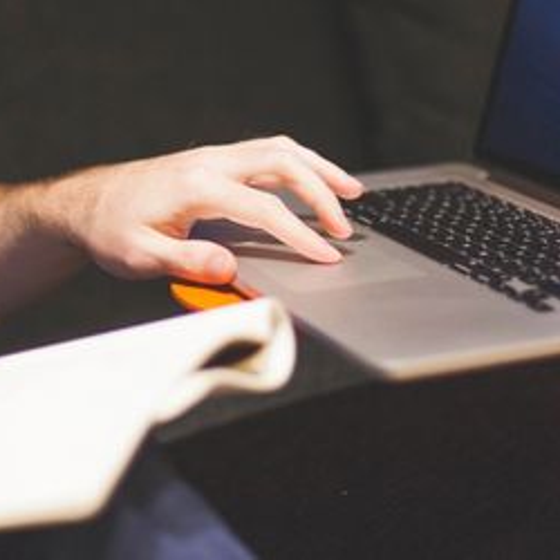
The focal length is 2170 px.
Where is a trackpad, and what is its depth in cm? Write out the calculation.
Position in the image: (301, 267)
Edges: (193, 234), (424, 274)
Size in the image = √((424 − 193)² + (274 − 234)²) = 234 px
Physical size ≈ 12.8 cm
Depth = focal length × physical size ÷ size in the image = 2170 × 12.8 ÷ 234 = 118.7 cm
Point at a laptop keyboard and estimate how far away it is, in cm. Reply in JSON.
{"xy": [511, 249], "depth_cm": 120.0}
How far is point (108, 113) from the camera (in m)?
1.654
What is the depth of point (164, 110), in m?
1.683
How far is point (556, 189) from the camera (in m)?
1.329
